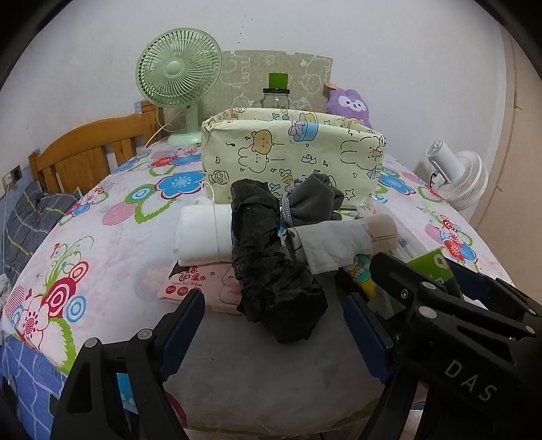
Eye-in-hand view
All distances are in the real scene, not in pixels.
- Euclidean distance the point at (258, 355) to the point at (354, 141): 8.1 inches
- Euclidean distance the point at (225, 298) to the point at (345, 195): 6.8 inches
- Euclidean distance the point at (171, 239) to the point at (227, 67): 24.3 inches
